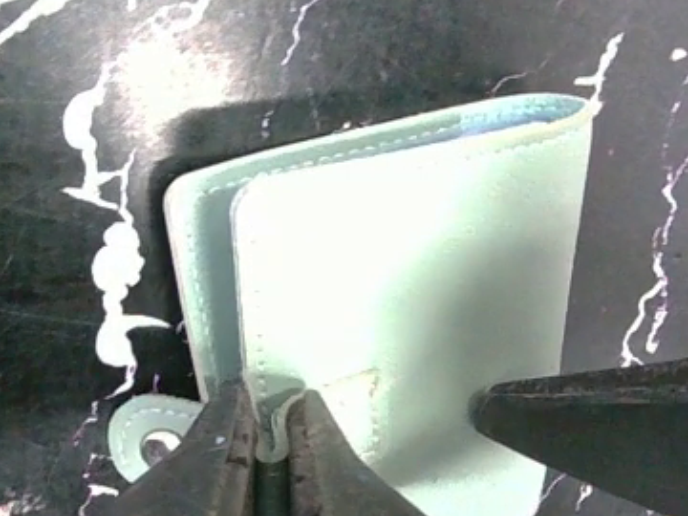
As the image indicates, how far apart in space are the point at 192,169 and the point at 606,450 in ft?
0.308

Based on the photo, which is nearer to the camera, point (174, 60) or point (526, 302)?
point (174, 60)

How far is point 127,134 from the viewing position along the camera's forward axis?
0.438 feet

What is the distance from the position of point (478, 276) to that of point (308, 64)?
0.050 metres

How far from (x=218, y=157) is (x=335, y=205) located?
0.077 ft

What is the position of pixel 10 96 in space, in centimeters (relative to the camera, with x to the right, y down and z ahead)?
(-5.1, -2.4, 12.3)

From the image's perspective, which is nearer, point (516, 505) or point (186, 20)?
point (186, 20)

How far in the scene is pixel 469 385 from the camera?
0.558 feet

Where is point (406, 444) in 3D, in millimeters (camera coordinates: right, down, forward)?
(12, 38, 168)

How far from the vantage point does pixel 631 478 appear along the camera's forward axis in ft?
0.527

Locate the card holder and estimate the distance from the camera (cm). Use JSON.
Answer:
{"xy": [406, 268], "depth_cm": 14.8}

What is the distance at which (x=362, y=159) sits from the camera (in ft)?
0.446

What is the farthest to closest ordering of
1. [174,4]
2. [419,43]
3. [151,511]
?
[419,43]
[174,4]
[151,511]

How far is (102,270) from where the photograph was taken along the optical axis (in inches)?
5.57

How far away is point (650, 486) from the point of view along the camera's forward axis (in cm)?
16.0

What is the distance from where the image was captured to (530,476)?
0.192 meters

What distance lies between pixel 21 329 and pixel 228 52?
0.194 ft

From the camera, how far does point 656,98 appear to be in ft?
0.589
